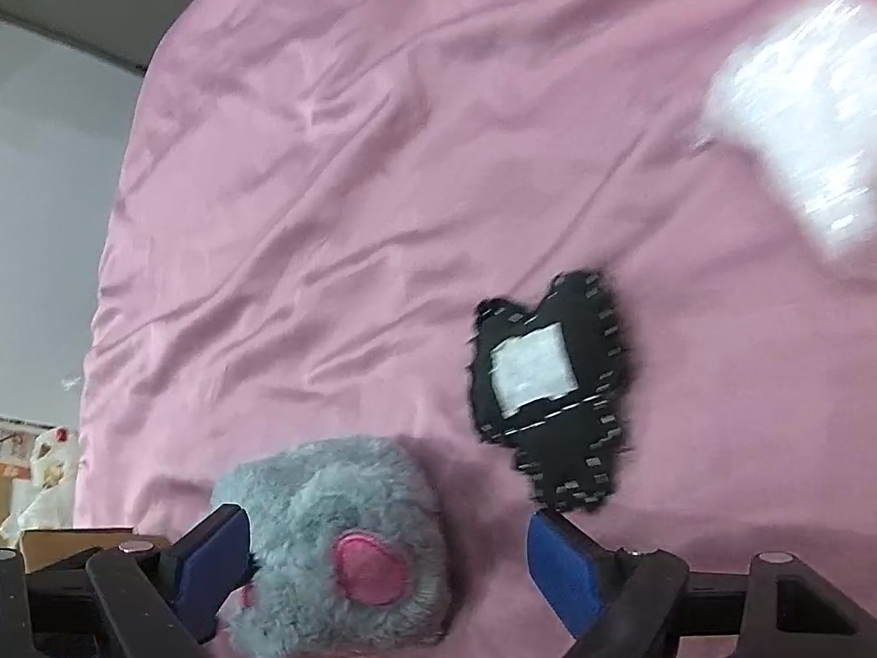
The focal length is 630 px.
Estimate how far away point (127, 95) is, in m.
1.41
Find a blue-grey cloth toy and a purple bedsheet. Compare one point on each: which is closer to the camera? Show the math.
Blue-grey cloth toy: pixel (347, 534), depth ≈ 16.3 cm
Purple bedsheet: pixel (435, 100), depth ≈ 24.5 cm
Compare the depths: 16.3 < 24.5
Closer: blue-grey cloth toy
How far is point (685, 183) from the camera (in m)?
0.16
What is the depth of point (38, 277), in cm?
127.1
